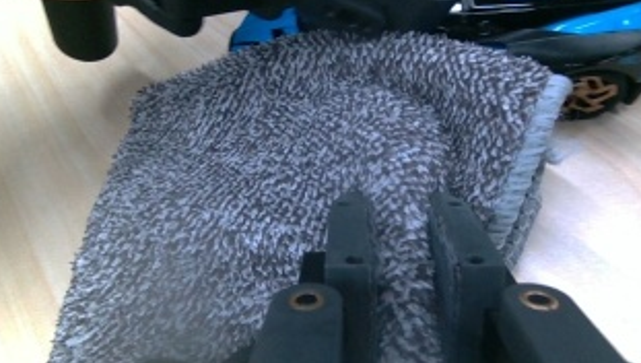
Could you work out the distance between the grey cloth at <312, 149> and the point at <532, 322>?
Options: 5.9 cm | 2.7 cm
5.9 cm
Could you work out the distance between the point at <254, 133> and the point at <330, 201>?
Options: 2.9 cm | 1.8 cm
2.9 cm
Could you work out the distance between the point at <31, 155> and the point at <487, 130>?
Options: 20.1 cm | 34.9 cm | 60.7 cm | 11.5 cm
20.1 cm
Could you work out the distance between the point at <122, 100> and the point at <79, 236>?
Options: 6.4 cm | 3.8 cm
6.4 cm
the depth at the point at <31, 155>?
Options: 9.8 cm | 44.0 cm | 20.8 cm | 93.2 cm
20.8 cm
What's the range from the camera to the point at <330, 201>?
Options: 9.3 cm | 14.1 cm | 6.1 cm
9.3 cm
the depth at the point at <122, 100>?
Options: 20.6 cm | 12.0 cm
20.6 cm
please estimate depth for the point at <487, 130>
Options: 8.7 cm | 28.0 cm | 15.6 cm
8.7 cm
